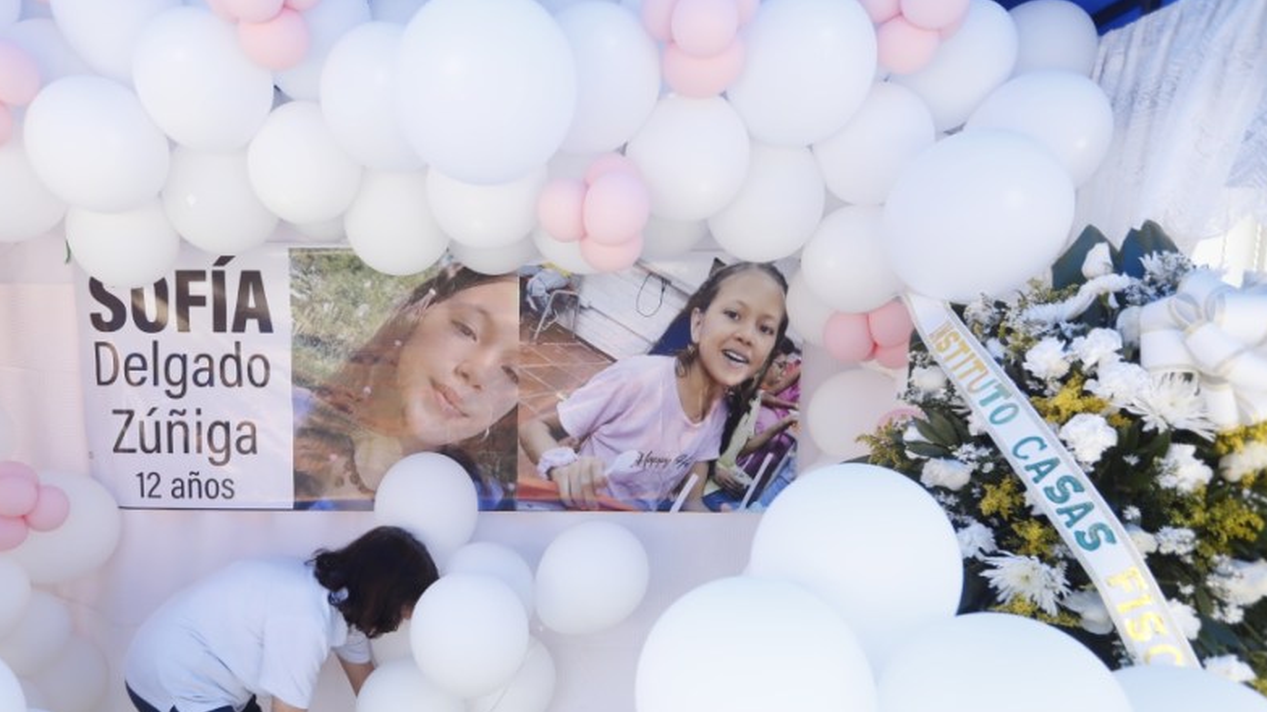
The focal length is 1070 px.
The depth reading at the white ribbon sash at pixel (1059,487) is 1.99 m.
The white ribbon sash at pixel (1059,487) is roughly 0.10 m across.
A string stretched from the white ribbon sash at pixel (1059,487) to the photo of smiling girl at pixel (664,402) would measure 1.37 m.
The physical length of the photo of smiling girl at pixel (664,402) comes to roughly 0.94 m.
